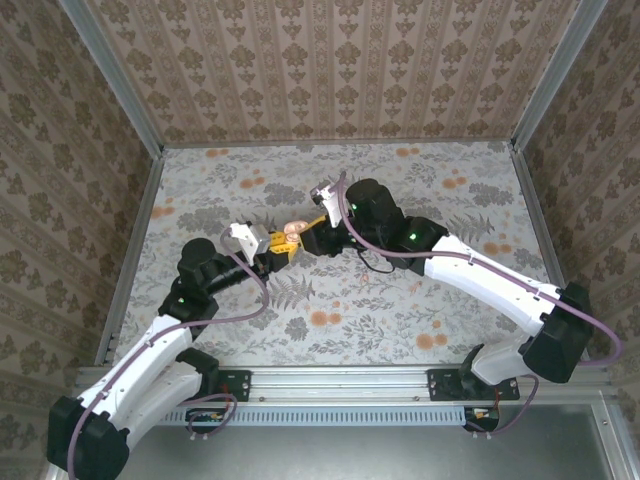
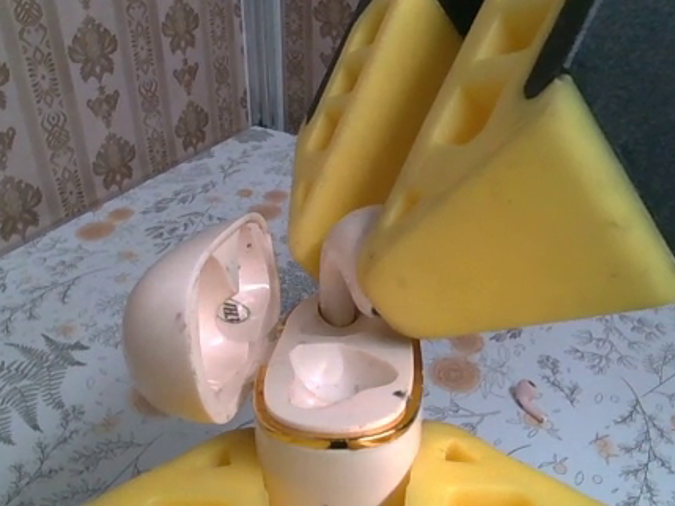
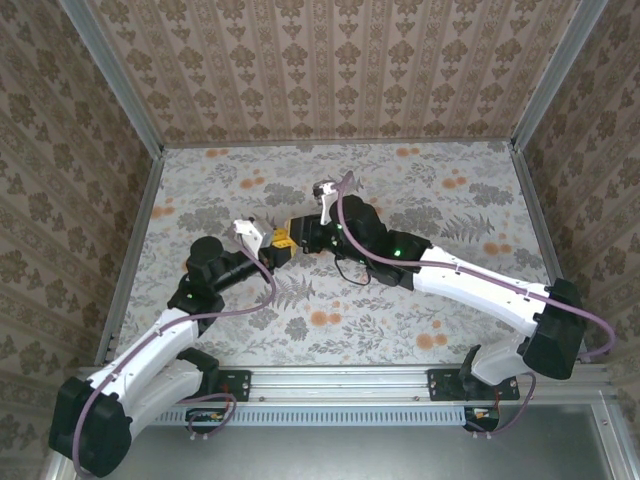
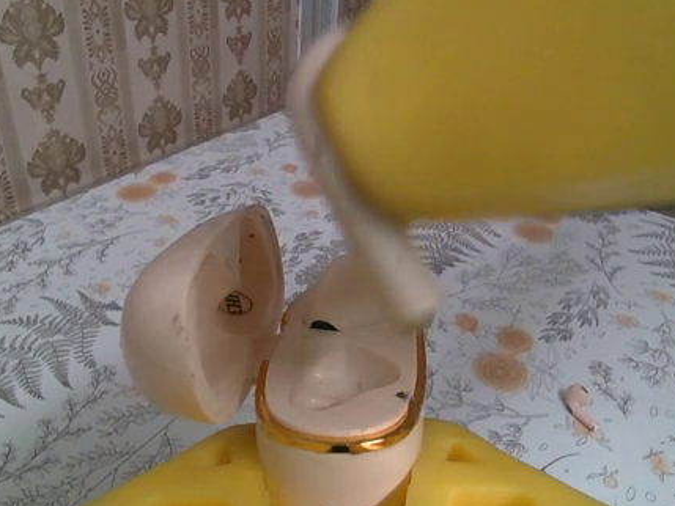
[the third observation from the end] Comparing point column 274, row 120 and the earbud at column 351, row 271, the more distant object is point column 274, row 120.
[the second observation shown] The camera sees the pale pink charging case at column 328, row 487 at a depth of 0.072 metres.
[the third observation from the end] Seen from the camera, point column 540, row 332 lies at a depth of 0.515 metres.
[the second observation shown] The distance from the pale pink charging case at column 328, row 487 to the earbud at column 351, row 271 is 0.030 metres.
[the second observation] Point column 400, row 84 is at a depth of 0.115 metres.
